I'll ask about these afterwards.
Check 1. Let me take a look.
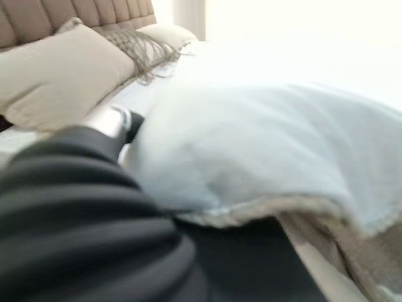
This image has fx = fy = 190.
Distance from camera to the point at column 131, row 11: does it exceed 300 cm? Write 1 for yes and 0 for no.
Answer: 0
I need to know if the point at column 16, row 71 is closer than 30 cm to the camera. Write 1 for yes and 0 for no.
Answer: 0
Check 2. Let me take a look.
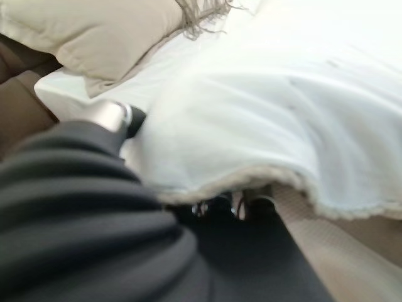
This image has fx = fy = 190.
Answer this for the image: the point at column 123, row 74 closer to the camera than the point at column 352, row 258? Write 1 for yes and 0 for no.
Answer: 0
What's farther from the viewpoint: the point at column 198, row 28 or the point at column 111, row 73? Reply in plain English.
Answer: The point at column 198, row 28 sits farther back.
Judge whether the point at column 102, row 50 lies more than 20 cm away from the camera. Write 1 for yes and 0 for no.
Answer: 1
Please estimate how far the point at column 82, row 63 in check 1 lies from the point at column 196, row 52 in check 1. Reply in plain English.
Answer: They're about 75.8 cm apart.
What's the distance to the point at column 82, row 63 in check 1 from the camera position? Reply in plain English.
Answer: It's about 73.0 cm away.
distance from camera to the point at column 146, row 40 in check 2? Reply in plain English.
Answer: Approximately 68.9 cm.
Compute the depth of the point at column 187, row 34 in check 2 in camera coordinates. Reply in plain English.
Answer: I'd estimate 82.6 cm.
